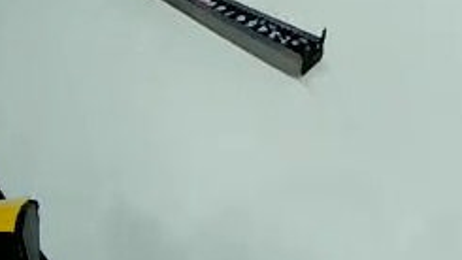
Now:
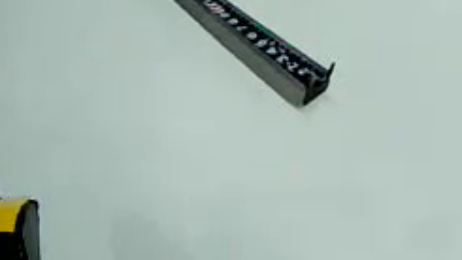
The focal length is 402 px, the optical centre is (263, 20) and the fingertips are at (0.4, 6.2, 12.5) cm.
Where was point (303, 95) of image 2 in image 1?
[300, 64]
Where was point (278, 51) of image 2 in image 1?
[269, 28]
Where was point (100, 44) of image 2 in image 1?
[93, 47]
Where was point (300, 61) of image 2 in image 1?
[292, 33]
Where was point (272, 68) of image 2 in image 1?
[265, 45]
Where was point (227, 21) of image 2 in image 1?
[215, 9]
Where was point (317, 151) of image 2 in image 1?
[316, 121]
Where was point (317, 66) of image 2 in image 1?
[309, 36]
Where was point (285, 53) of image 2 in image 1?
[276, 29]
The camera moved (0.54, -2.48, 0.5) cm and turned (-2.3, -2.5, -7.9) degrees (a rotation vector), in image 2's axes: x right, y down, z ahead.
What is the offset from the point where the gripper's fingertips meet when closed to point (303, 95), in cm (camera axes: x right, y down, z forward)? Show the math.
Same point in image 1: (300, 64)
Lens distortion: small
With the camera's turn undone = (300, 64) rotated by (2.3, 2.5, 7.9) degrees = (312, 54)
Parallax in y = 54 - 95 = -41 px
Pixels from centre = 54 - 20 = 34 px
Depth = (focal length * move down - pixels from centre * move ahead) / parallax = (402 * (-2.48) - 34 * 0.5) / (-41) = (-996.96 - 17) / (-41) = -1013.96 / (-41) = 24.7 cm
Right of the camera = (x - centre x) * depth / focal length = (303 - 263) * 24.7 / 402 = 2.5 cm
Down from the camera = (y - centre y) * depth / focal length = (95 - 20) * 24.7 / 402 = 4.6 cm
From the fingertips = (right, down, depth) - fingertips = (2.5, 4.6, 24.7) - (0.4, 6.2, 12.5) = (2.1, -1.6, 12.2) cm
If I closed now, would that point be between the fingertips? no
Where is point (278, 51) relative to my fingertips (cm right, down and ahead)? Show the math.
Same point in image 1: (269, 28)
Lens distortion: small
With the camera's turn undone = (269, 28) rotated by (2.3, 2.5, 7.9) degrees = (286, 14)
Parallax in y = 14 - 51 = -37 px
Pixels from centre = 14 - 20 = -6 px
Depth = (focal length * move down - pixels from centre * move ahead) / parallax = (402 * (-2.48) - (-6) * 0.5) / (-37) = (-996.96 - (-3)) / (-37) = -993.96 / (-37) = 26.9 cm
Right of the camera = (x - centre x) * depth / focal length = (278 - 263) * 26.9 / 402 = 1.0 cm
Down from the camera = (y - centre y) * depth / focal length = (51 - 20) * 26.9 / 402 = 2.1 cm
From the fingertips = (right, down, depth) - fingertips = (1.0, 2.1, 26.9) - (0.4, 6.2, 12.5) = (0.6, -4.1, 14.4) cm
If I closed now, would that point be between the fingertips? no
